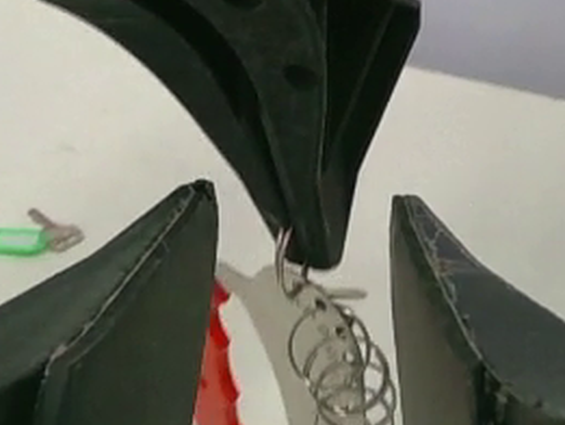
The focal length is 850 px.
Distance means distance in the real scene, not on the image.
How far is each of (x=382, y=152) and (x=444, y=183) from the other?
0.058m

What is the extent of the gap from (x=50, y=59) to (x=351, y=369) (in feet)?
2.012

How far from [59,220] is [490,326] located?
54.4cm

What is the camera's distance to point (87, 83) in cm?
74.8

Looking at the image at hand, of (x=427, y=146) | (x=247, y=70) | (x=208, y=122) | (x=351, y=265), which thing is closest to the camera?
(x=247, y=70)

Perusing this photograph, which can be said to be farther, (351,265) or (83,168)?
(83,168)

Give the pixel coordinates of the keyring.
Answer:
[343, 374]

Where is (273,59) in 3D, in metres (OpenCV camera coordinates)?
(-0.002, -0.032, 0.179)

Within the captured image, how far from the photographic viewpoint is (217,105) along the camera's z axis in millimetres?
201

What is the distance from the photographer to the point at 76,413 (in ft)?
0.253

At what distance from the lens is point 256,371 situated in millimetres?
502

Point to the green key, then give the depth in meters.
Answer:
(11,237), 0.584 meters

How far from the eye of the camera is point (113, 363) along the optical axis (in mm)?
88

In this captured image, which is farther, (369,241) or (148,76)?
(148,76)

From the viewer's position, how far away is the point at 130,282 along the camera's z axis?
101 mm

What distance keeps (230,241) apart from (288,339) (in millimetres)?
341

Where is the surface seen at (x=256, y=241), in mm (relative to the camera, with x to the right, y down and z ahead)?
(-17, 19, 587)

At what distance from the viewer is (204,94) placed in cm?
19.9

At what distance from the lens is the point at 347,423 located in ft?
0.819
